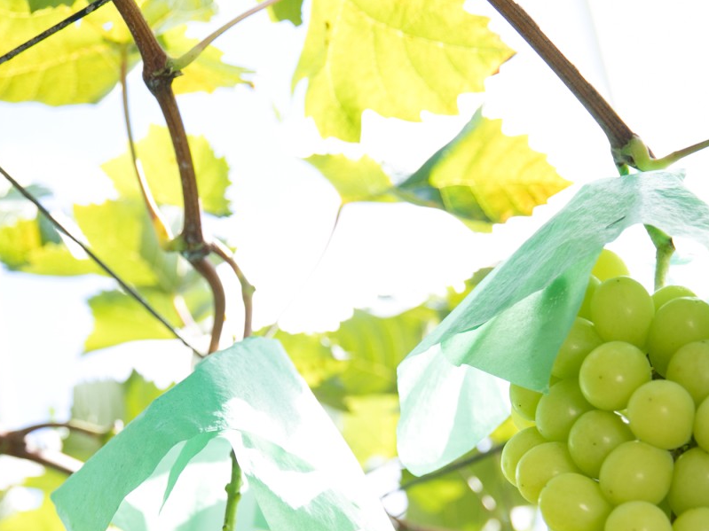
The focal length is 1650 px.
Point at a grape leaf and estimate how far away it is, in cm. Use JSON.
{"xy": [394, 50], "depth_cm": 88.2}
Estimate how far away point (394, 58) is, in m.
0.886
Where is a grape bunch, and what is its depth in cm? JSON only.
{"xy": [681, 511], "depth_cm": 61.4}
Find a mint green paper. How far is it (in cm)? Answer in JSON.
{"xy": [552, 297], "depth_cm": 65.7}
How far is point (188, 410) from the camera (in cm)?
65.4
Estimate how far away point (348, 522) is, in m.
0.657
